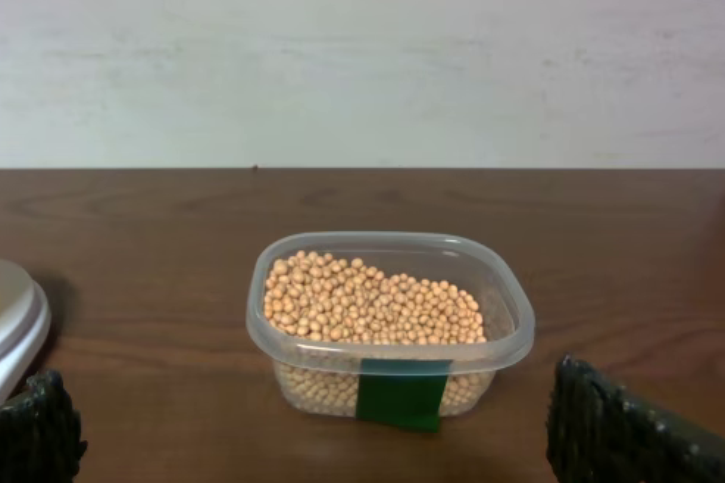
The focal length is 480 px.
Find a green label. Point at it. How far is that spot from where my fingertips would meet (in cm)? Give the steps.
Where the fingertips would meet: at (298, 423), depth ≈ 9.5 cm
Green label: at (397, 398), depth ≈ 26.7 cm
Forward = object depth − fingertip depth = 26.7 − 9.5 = 17.2 cm
Right of the fingertips ≈ 5.5 cm
Down from the fingertips ≈ 4.9 cm
Distance = √(forward² + right² + down²) = √(17.2² + 5.5² + 4.9²) = 18.7 cm
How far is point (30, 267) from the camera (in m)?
0.431
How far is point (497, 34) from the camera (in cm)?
53.8
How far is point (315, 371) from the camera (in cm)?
26.1
